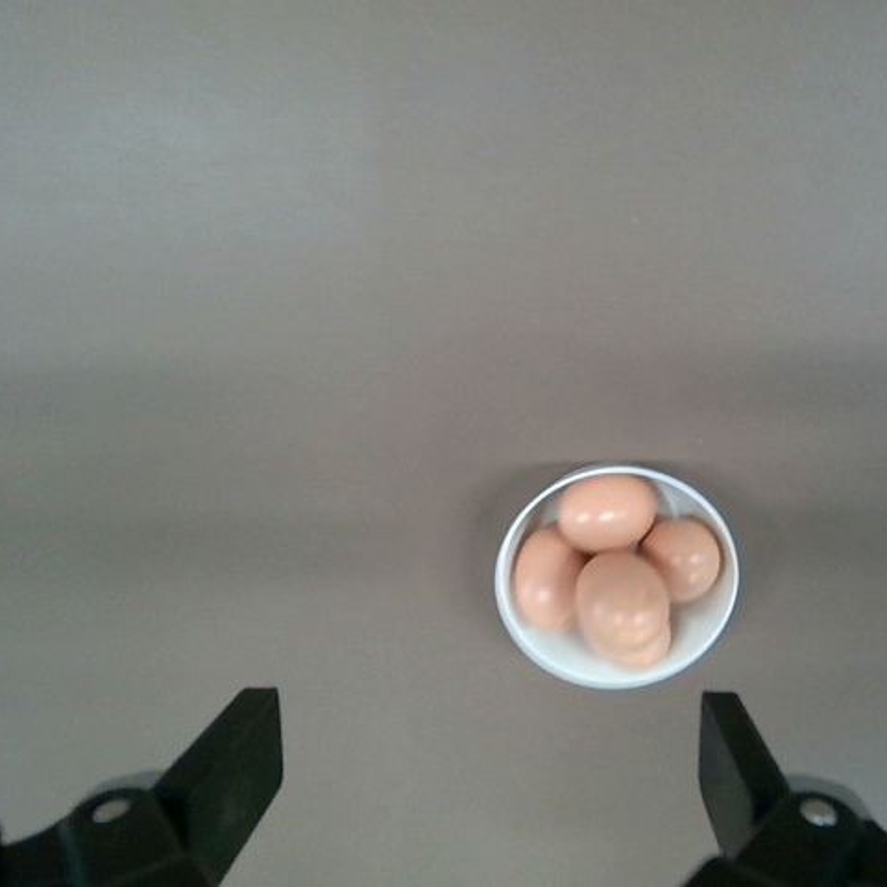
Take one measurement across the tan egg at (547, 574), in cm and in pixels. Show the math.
Physical size ≈ 4.8 cm
Opposite edges: (537, 626), (556, 530)
Size in pixels = √((556 − 537)² + (626 − 530)²) = 98 px
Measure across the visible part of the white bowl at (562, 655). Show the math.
Physical size ≈ 11.9 cm
Opposite edges: (533, 661), (699, 495)
Size in pixels = √((699 − 533)² + (661 − 495)²) = 235 px
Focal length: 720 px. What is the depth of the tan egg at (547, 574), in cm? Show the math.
Depth = focal length × physical size ÷ size in pixels = 720 × 4.8 ÷ 98 = 35.3 cm
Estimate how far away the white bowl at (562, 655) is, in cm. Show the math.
Depth = focal length × physical size ÷ size in pixels = 720 × 11.9 ÷ 235 = 36.5 cm
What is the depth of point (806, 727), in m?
0.426
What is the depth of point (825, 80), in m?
0.330
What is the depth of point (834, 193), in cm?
34.4
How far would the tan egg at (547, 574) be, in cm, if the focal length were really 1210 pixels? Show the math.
Depth = focal length × physical size ÷ size in pixels = 1210 × 4.8 ÷ 98 = 59.3 cm
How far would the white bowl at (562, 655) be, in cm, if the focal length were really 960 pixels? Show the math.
Depth = focal length × physical size ÷ size in pixels = 960 × 11.9 ÷ 235 = 48.6 cm
